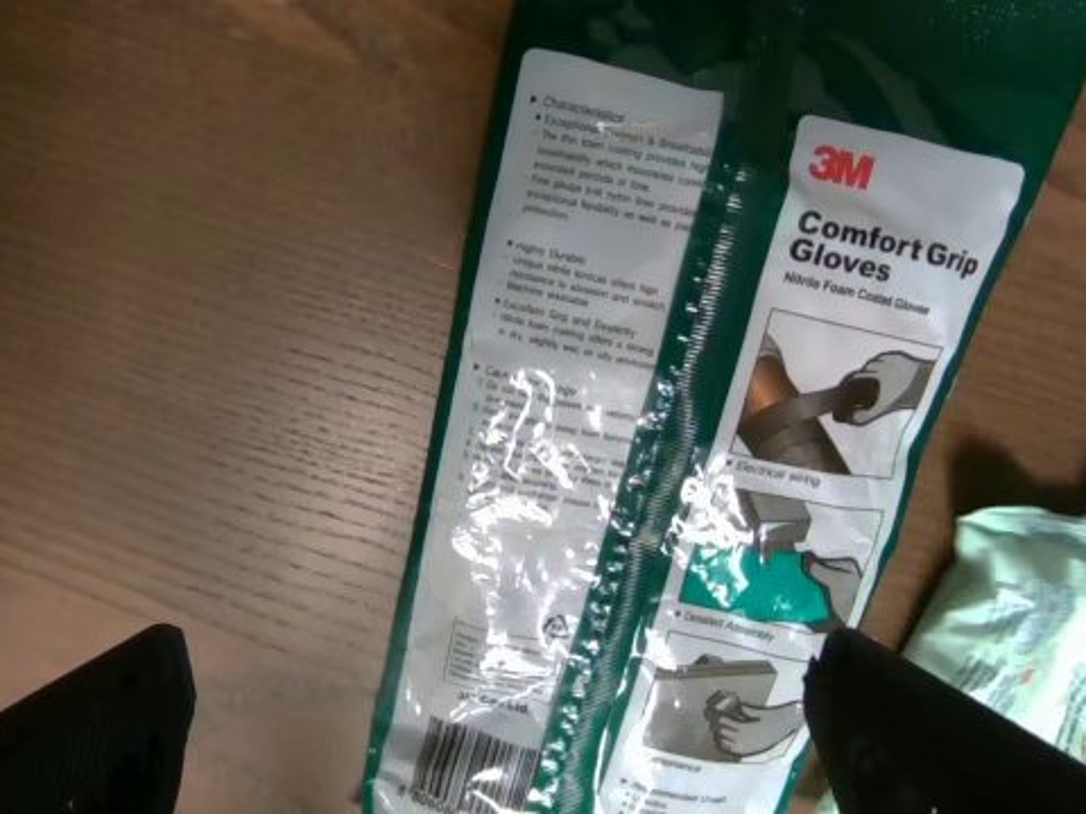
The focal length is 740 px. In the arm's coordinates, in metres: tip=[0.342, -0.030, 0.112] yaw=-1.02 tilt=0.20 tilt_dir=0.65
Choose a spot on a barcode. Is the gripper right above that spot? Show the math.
Barcode: at (476, 769)
Going straight down, the gripper lands at: (499, 431)
Offset right in the picture ≈ -0.006 m
Offset up in the picture ≈ -0.110 m
Picture right, in the arm's axes = (cos(yaw), sin(yaw)) = (cos(-1.02), sin(-1.02)) = (0.523, -0.852)
Picture up, in the arm's axes = (-sin(yaw), cos(yaw)) = (0.852, 0.523)
Move = offset right · picture right + offset up · picture up = -0.006 · (0.523, -0.852) + (-0.110) · (0.852, 0.523) = (-0.097, -0.052) m
Target = tip + move = (0.342, -0.030) + (-0.097, -0.052) = (0.245, -0.082) m
Distance to move = √((-0.097)² + (-0.052)²) = 0.110 m
Lined up (within 0.02 m)? 0.110 ≥ 0.02, so no
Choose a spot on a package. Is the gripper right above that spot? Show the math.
Package: at (768, 159)
Going straight down, the gripper lands at: (499, 431)
Offset right in the picture ≈ 0.065 m
Offset up in the picture ≈ 0.071 m
Picture right, in the arm's axes = (cos(yaw), sin(yaw)) = (cos(-1.02), sin(-1.02)) = (0.523, -0.852)
Picture up, in the arm's axes = (-sin(yaw), cos(yaw)) = (0.852, 0.523)
Move = offset right · picture right + offset up · picture up = 0.065 · (0.523, -0.852) + 0.071 · (0.852, 0.523) = (0.094, -0.018) m
Target = tip + move = (0.342, -0.030) + (0.094, -0.018) = (0.436, -0.048) m
Distance to move = √(0.094² + (-0.018)²) = 0.096 m
Lined up (within 0.02 m)? 0.096 ≥ 0.02, so no
